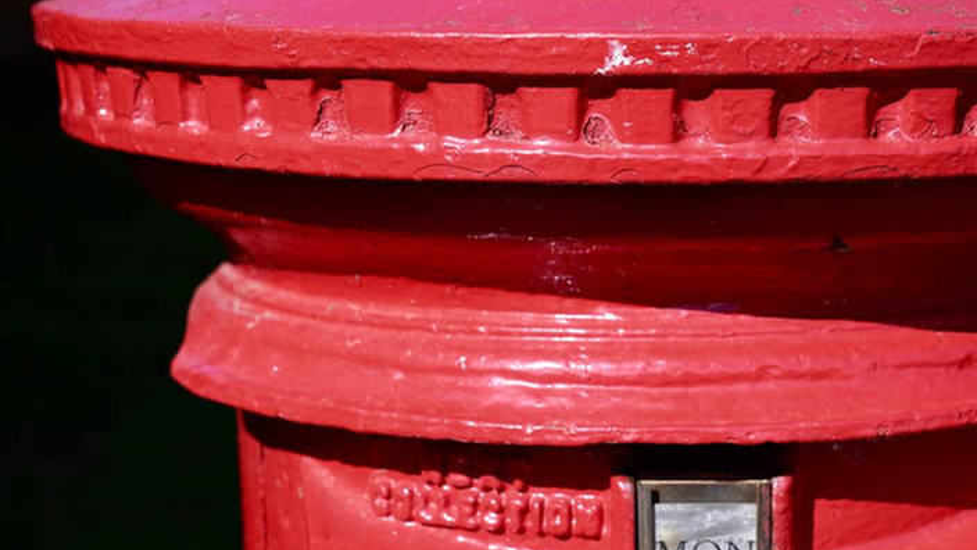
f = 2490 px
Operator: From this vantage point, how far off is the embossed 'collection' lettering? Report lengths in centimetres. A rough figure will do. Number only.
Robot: 103
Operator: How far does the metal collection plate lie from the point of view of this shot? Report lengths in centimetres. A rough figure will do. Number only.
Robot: 102
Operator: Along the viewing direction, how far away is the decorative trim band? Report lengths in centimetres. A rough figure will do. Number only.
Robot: 93
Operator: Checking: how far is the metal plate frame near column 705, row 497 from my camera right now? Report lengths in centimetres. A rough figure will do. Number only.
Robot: 101
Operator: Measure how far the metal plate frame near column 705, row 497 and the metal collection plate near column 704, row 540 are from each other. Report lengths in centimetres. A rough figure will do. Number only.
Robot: 2
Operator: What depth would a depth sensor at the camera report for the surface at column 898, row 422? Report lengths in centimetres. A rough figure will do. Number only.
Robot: 100
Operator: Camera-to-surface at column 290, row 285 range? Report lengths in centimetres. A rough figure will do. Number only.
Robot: 106
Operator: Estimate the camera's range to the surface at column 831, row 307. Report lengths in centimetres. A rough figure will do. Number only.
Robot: 101
